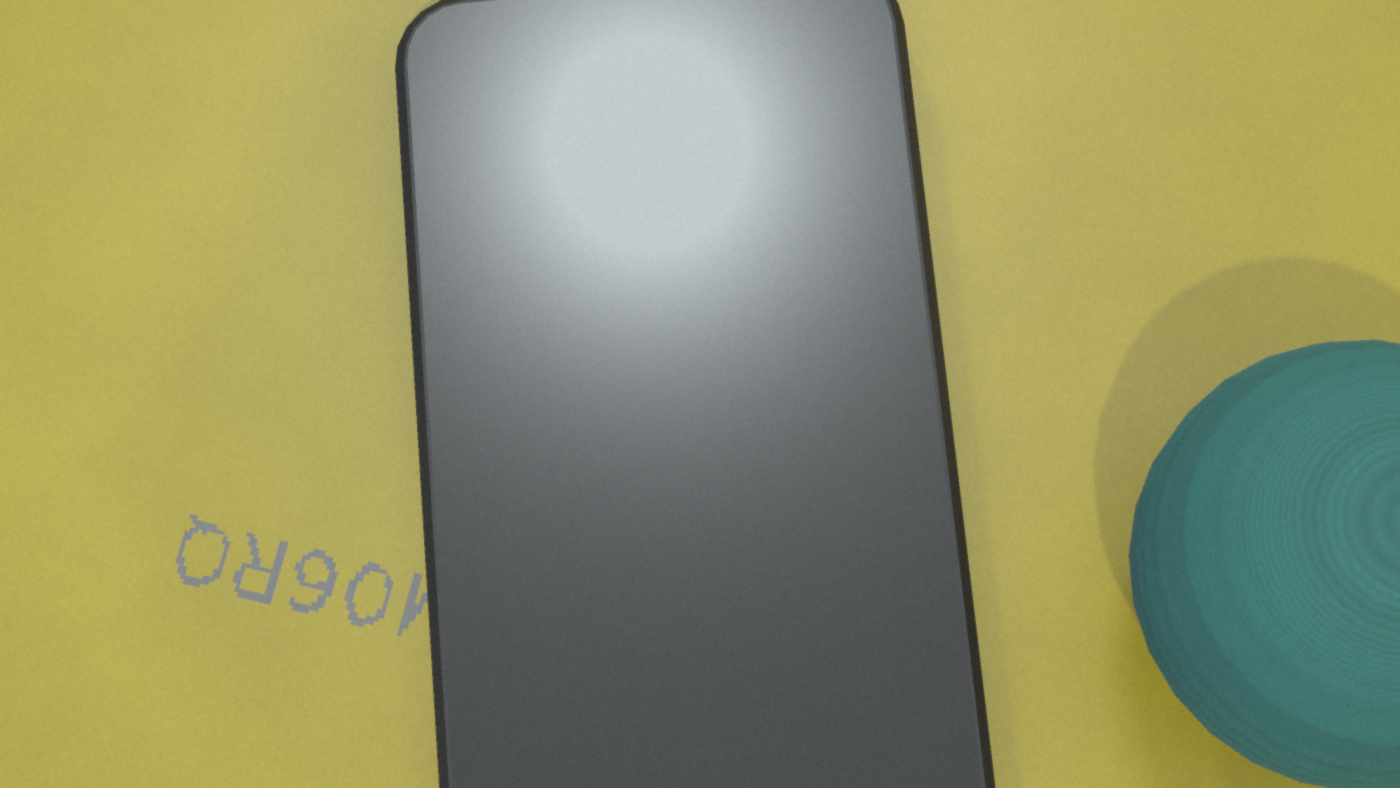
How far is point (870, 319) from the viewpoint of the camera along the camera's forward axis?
332 millimetres

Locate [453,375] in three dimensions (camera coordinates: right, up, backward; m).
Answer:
(-0.034, 0.003, -0.330)

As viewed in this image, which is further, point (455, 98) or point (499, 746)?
point (455, 98)

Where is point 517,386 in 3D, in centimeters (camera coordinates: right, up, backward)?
(-2.5, 0.1, -33.0)

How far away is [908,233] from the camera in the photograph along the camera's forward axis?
0.335 m

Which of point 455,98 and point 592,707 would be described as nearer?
point 592,707

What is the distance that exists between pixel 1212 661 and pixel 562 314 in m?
0.102

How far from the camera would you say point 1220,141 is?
0.346 m

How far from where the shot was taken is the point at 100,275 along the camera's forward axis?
34.3 centimetres

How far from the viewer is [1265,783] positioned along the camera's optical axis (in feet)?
1.061

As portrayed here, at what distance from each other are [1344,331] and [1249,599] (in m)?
0.072

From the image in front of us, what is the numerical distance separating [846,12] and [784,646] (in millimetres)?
92

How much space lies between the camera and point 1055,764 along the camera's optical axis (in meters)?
0.324

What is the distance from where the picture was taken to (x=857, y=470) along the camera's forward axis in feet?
1.071

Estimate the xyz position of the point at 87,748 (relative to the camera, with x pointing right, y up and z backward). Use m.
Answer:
(-0.084, -0.048, -0.326)

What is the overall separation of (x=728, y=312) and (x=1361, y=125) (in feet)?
0.319

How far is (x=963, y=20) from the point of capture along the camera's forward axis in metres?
0.352

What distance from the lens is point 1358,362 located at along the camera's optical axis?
0.290 meters

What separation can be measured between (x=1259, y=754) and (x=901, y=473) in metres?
0.063
